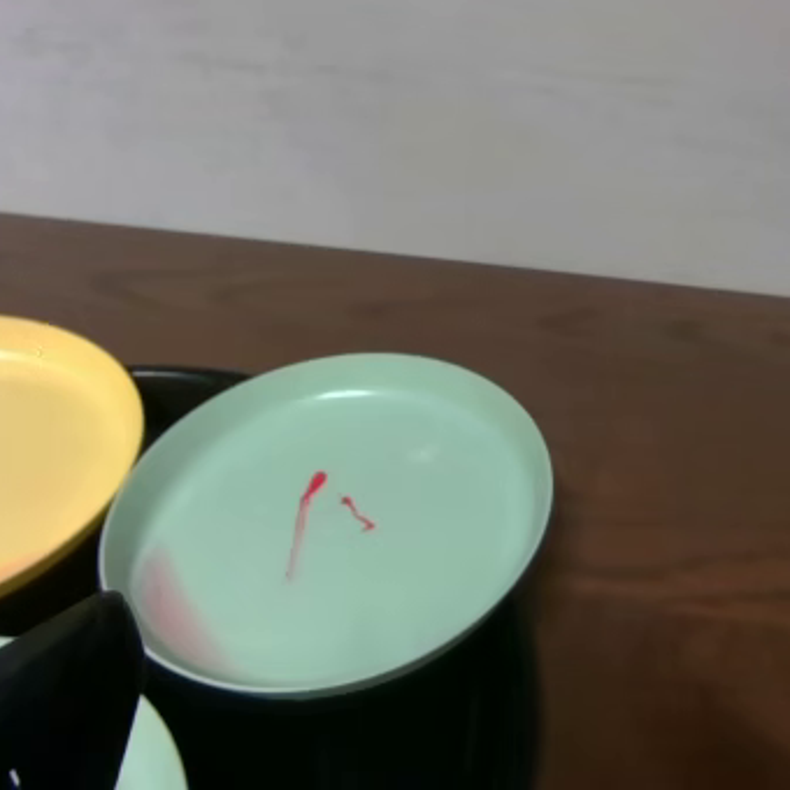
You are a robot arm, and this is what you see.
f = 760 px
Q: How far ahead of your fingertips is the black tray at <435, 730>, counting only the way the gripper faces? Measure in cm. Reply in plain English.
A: The fingertips would draw level with the black tray at <435, 730> after a forward move of 11.0 cm.
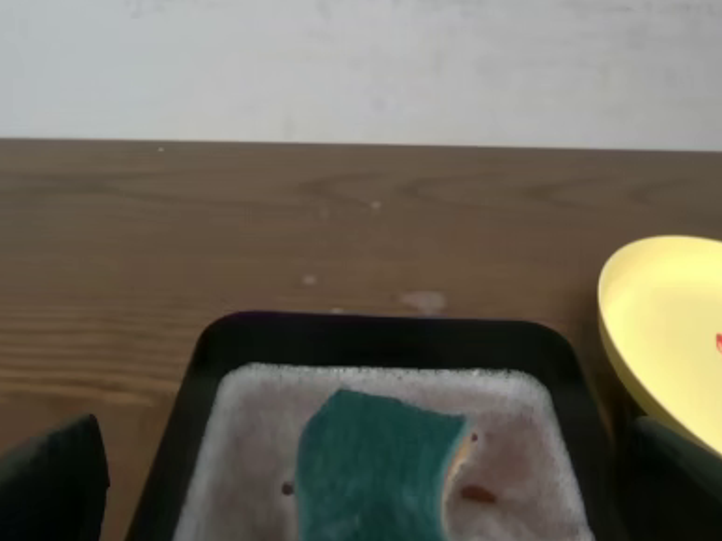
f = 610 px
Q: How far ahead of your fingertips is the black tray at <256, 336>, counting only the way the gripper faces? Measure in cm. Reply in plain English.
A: The fingertips would draw level with the black tray at <256, 336> after a forward move of 19.7 cm.
